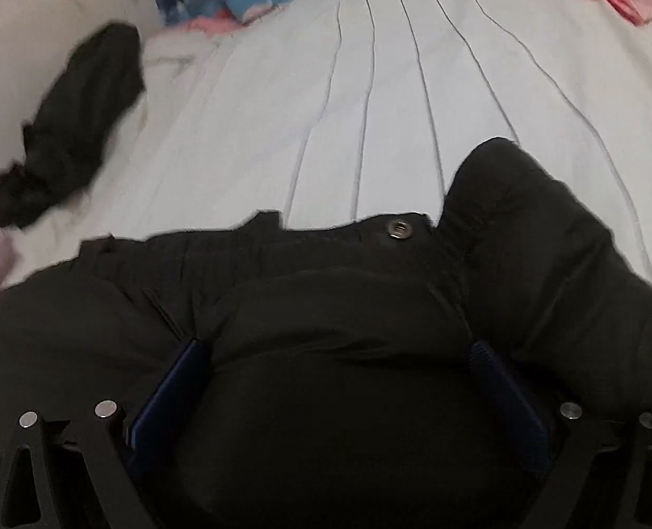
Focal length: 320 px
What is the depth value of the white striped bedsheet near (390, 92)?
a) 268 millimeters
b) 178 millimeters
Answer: a
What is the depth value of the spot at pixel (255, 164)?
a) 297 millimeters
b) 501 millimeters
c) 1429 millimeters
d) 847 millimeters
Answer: a
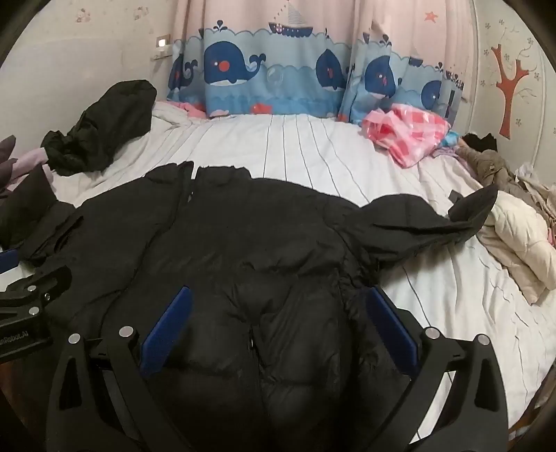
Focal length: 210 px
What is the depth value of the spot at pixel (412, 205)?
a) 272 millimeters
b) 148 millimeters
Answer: a
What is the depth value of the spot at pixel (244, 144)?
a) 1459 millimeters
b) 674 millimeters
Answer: b
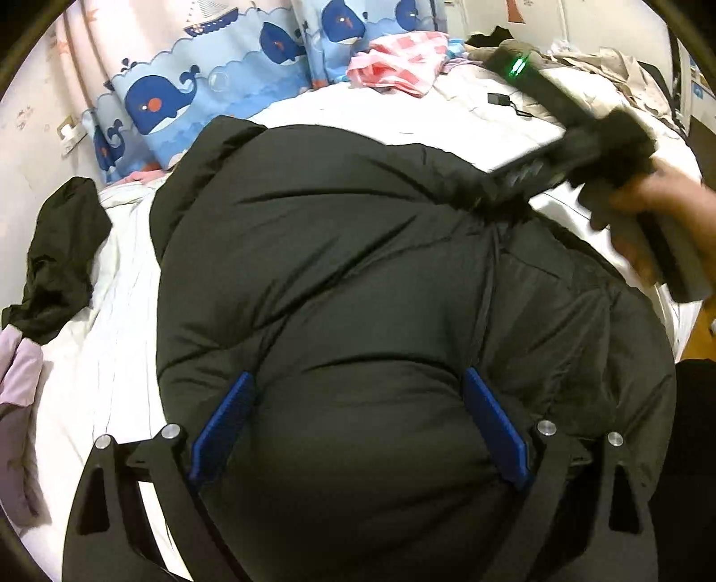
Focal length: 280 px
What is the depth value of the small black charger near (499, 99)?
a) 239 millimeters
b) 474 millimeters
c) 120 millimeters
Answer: b
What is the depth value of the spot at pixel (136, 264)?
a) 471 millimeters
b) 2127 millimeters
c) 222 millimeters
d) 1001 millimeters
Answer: a
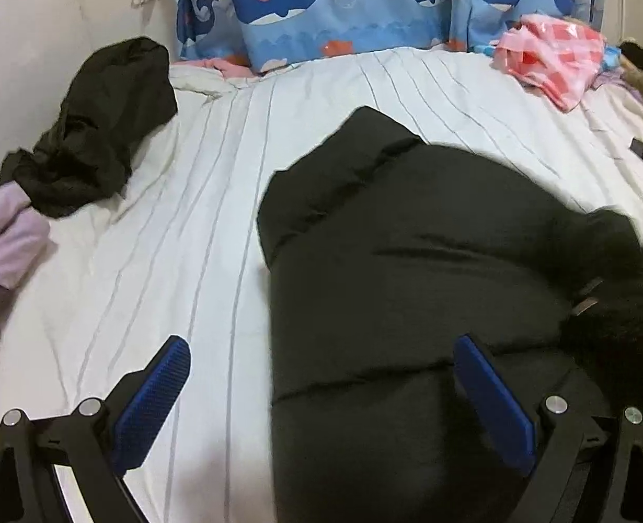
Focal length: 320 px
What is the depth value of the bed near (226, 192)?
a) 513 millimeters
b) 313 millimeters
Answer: a
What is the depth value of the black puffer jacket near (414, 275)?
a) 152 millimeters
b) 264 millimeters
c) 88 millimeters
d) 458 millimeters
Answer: a
